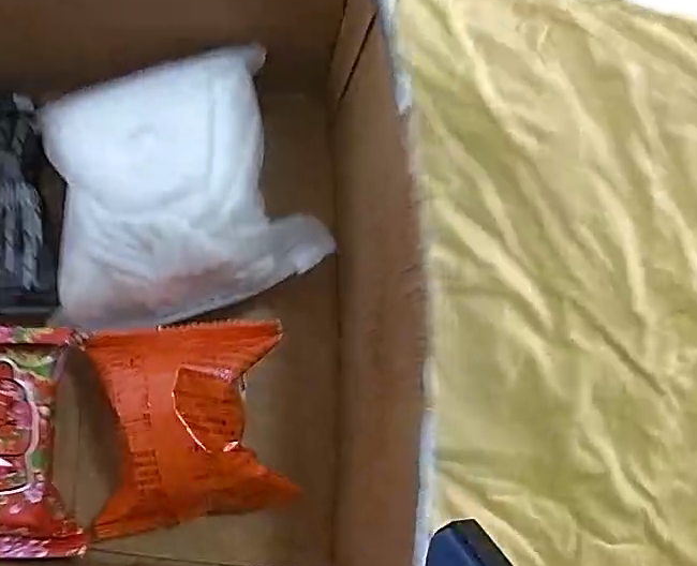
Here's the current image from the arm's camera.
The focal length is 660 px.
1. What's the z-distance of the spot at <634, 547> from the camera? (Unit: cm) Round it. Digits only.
32
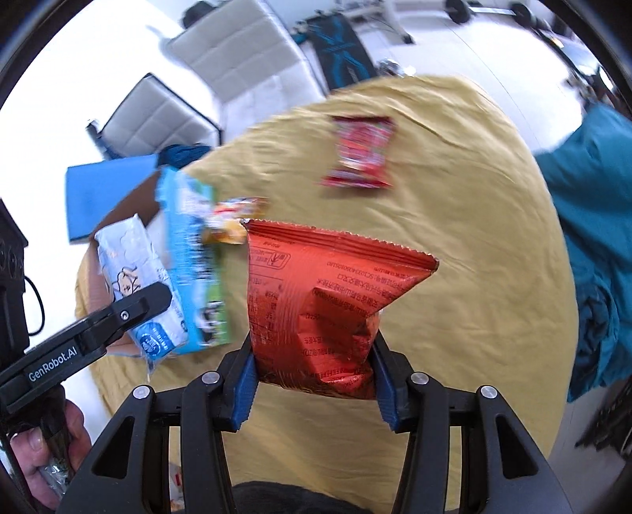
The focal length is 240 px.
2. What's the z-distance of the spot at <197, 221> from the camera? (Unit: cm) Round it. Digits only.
32
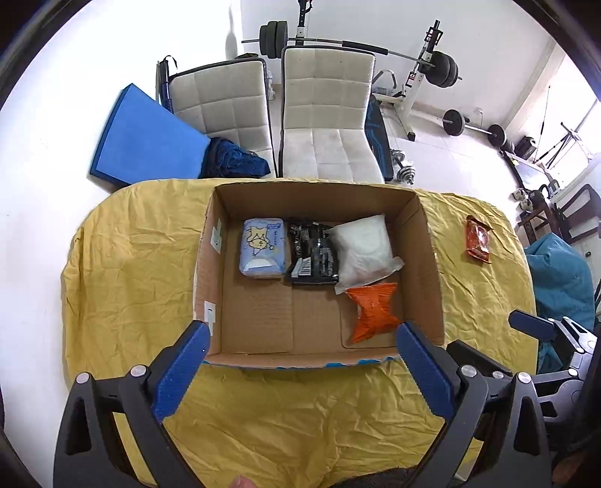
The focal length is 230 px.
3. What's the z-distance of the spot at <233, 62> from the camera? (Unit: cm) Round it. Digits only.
58
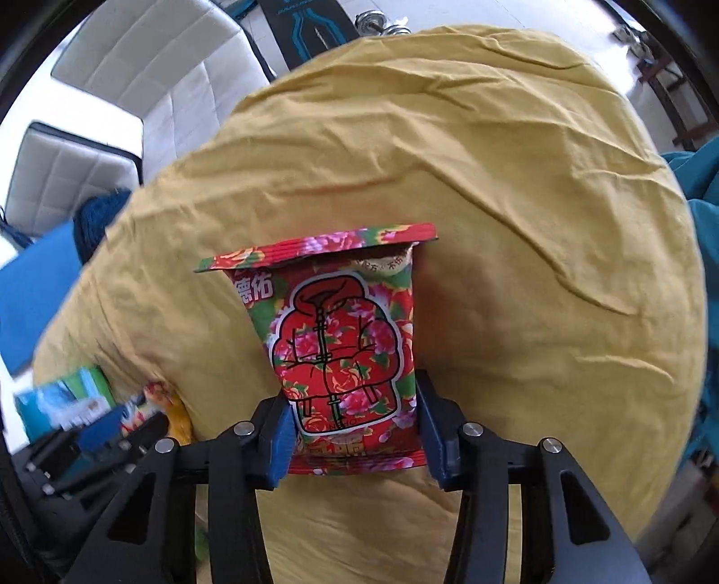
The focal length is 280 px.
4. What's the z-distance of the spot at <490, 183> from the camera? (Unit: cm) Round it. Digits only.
10
